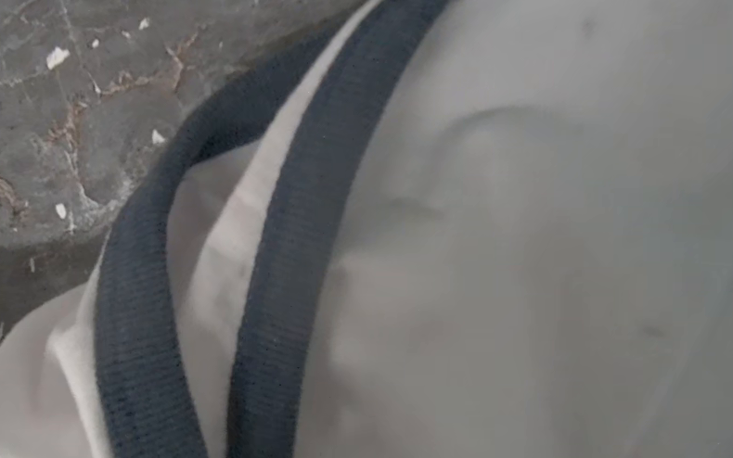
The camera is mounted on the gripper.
3D dist pixel <633, 302> to pixel <285, 239>: 6.6 centimetres
camera depth of pixel <585, 241>: 13.6 centimetres
pixel <225, 17>/pixel <285, 239> farther from lens: Pixel <225, 17>
pixel <633, 302> distance from lens: 13.4 centimetres
depth reading for pixel <404, 137>: 14.2 centimetres
